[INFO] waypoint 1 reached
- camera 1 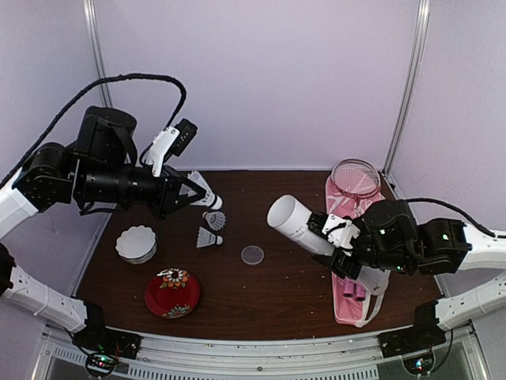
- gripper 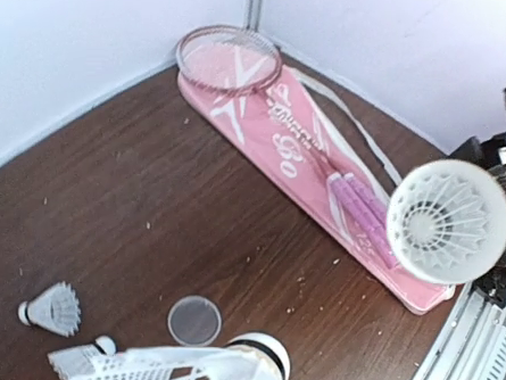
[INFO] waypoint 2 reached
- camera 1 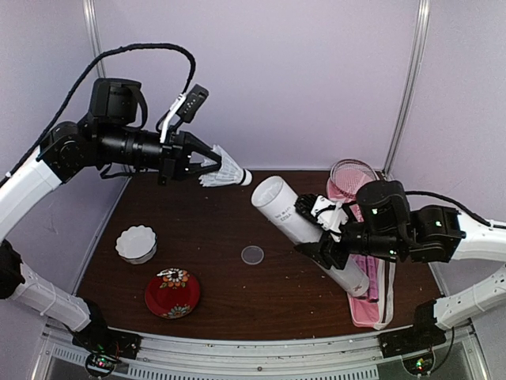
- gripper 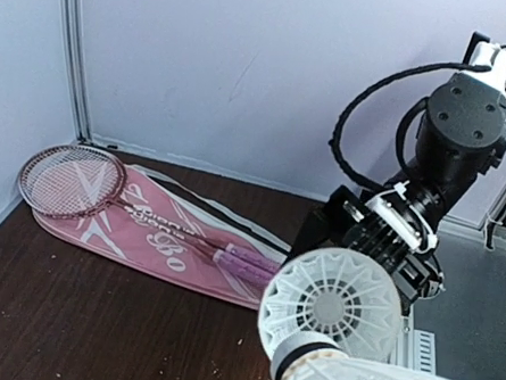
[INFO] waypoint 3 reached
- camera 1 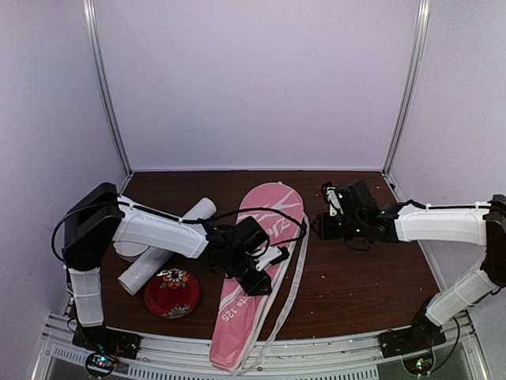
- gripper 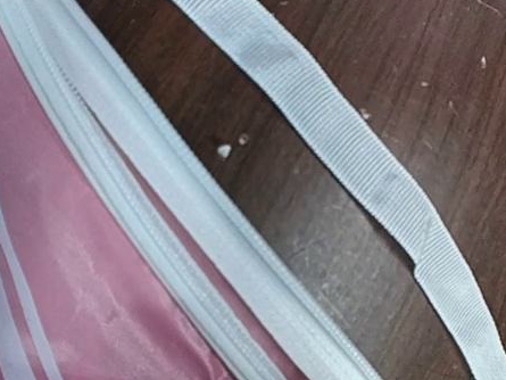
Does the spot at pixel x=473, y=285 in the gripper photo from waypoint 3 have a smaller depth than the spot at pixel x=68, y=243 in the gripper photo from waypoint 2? yes
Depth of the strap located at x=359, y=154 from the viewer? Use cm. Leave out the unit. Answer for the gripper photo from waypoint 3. 10.9
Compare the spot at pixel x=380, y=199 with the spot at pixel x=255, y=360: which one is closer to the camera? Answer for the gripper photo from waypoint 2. spot at pixel x=380, y=199
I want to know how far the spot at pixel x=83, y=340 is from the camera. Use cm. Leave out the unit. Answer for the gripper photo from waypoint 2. 49.9
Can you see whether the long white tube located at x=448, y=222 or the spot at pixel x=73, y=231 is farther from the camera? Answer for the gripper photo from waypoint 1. spot at pixel x=73, y=231
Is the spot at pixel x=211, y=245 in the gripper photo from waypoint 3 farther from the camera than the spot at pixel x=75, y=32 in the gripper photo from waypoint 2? no
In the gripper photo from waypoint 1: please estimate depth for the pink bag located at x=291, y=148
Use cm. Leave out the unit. 64.7
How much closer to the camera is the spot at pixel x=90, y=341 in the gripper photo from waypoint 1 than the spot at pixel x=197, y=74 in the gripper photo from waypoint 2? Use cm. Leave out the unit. 35.6
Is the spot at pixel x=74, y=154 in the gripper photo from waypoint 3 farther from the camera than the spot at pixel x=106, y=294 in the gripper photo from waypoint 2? no
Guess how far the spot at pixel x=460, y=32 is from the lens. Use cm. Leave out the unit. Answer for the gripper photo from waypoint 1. 60.6
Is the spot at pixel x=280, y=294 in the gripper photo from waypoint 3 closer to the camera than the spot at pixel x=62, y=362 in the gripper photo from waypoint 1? yes
